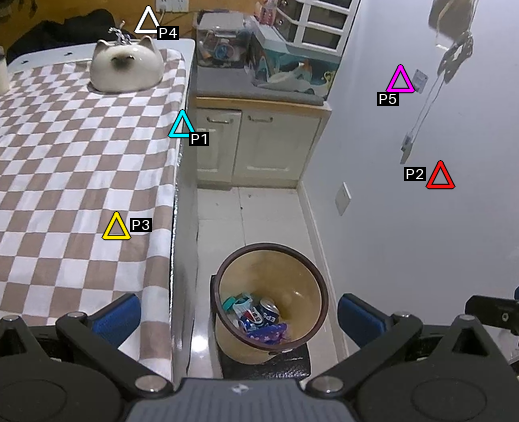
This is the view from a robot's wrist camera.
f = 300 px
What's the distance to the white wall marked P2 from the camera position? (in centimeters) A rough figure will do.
62 centimetres
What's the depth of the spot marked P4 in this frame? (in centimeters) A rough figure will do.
125 centimetres
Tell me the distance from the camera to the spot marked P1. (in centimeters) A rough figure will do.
54 centimetres
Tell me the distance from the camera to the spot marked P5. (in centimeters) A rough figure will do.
73 centimetres
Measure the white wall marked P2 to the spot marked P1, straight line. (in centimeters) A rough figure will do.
59 centimetres
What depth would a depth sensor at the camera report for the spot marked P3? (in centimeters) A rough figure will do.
36 centimetres
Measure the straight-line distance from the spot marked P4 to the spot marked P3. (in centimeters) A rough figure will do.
142 centimetres
